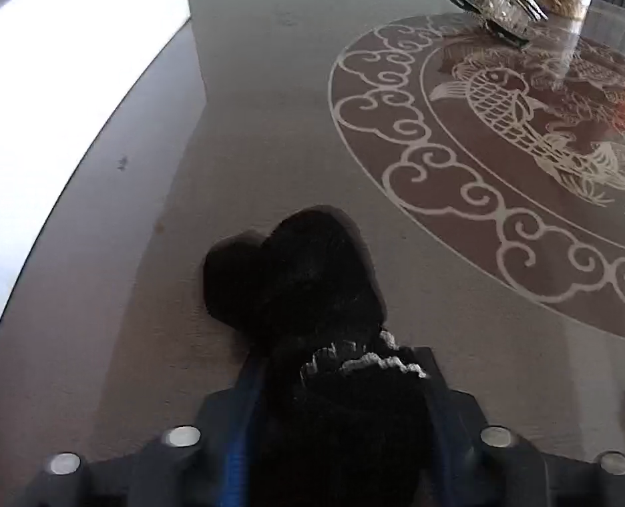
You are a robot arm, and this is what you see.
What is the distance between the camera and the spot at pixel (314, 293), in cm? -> 11.7cm
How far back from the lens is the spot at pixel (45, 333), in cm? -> 14.3cm
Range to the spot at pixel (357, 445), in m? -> 0.088m
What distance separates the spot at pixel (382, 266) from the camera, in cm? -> 15.6cm
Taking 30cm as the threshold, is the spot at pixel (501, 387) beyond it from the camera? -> nope
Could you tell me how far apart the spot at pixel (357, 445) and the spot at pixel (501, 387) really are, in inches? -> 2.6in
